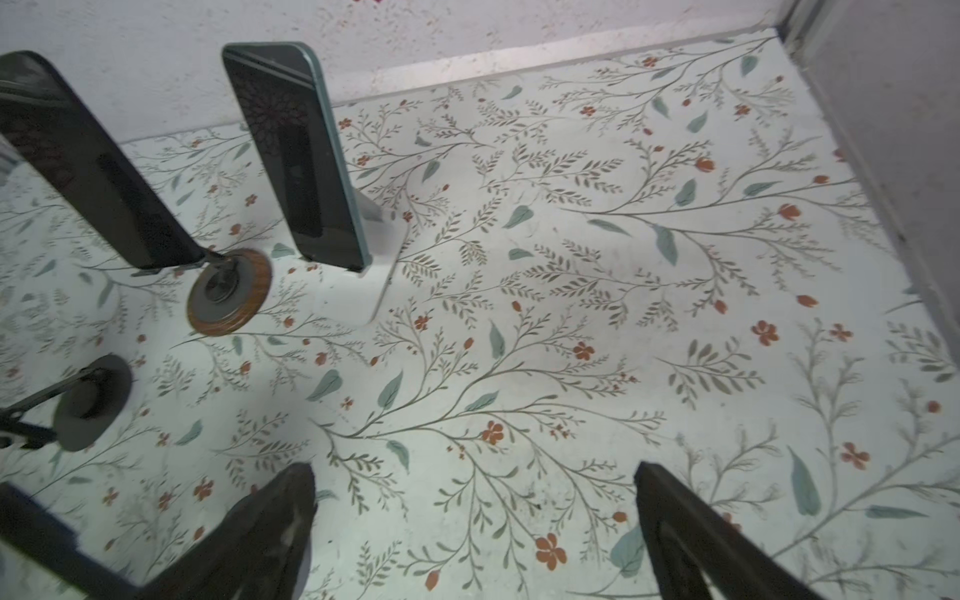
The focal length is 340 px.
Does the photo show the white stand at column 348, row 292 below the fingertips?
no
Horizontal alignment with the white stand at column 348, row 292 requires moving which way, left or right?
left
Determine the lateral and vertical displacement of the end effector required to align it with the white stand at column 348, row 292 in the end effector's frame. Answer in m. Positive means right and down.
(-0.118, 0.056)
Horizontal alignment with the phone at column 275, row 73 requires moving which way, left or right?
left
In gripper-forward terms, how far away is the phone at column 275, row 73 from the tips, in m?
0.173
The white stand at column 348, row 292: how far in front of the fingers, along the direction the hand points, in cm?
22.1
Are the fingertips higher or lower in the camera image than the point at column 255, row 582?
higher
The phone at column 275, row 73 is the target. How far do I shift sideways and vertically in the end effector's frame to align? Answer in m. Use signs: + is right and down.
(-0.118, -0.106)
